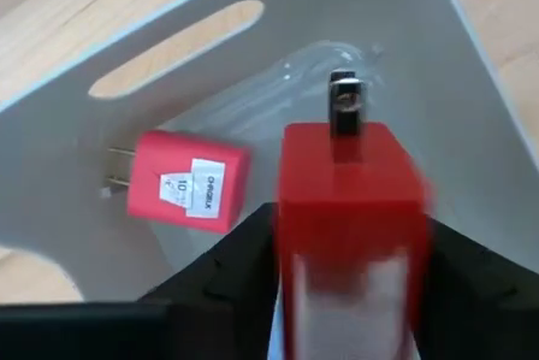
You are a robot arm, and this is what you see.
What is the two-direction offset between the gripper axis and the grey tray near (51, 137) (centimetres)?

left: 7.8; up: 2.1

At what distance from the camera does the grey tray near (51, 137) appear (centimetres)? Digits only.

10.7

